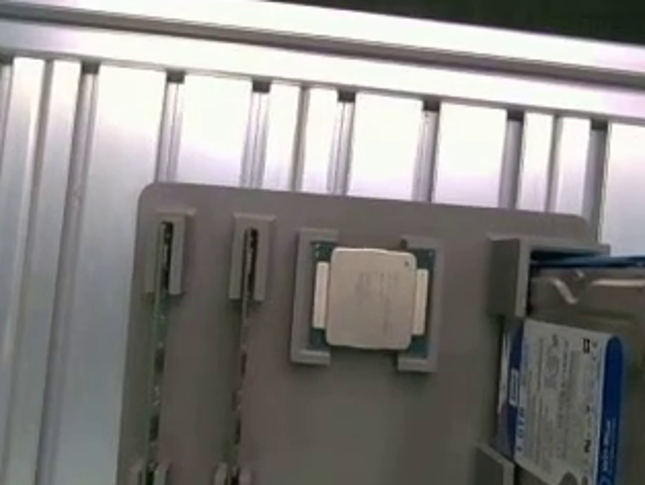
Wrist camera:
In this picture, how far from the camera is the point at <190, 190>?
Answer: 36.4 centimeters.
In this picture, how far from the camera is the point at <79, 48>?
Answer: 36.6 centimeters.
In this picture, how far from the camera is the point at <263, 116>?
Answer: 37.7 centimeters.
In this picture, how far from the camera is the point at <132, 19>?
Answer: 37.0 centimeters.
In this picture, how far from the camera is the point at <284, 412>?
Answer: 36.2 centimeters.
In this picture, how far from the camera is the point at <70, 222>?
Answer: 36.4 centimeters.
